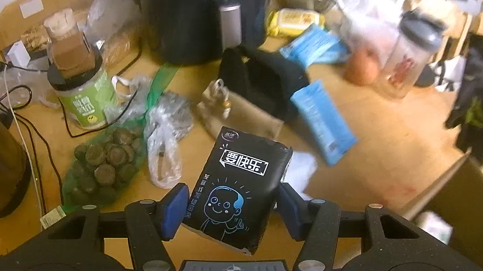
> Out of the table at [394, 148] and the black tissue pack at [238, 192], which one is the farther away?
table
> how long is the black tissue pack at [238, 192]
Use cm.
6.5
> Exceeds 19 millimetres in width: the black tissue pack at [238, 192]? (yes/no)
Yes.
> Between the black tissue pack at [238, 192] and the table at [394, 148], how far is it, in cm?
37.6
